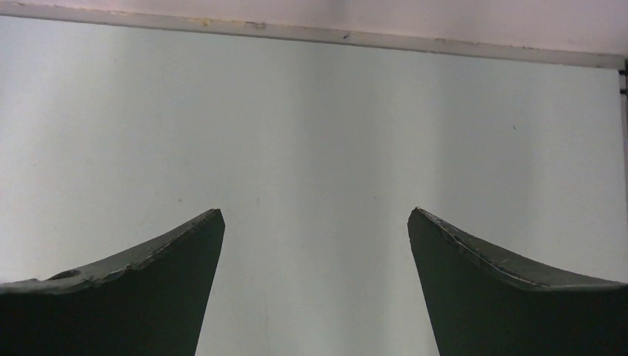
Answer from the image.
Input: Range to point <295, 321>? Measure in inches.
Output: 15.4 in from the camera.
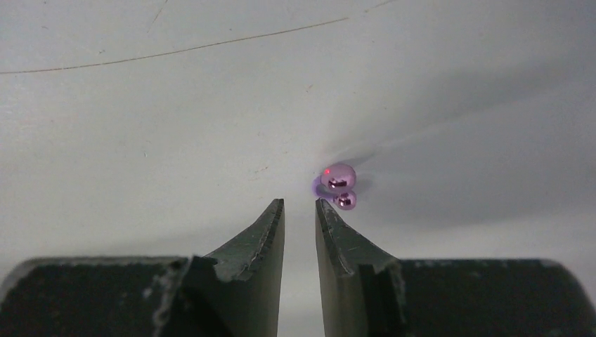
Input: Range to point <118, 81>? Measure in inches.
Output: 5.3 in from the camera.
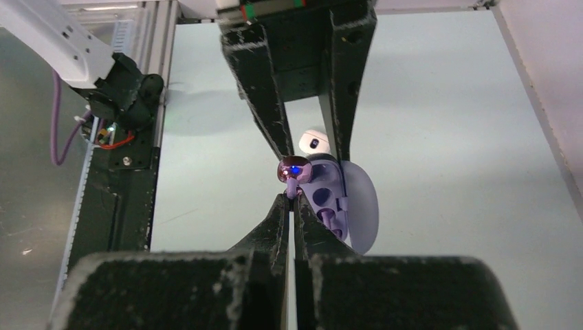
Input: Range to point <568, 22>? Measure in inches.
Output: 20.3 in from the camera.
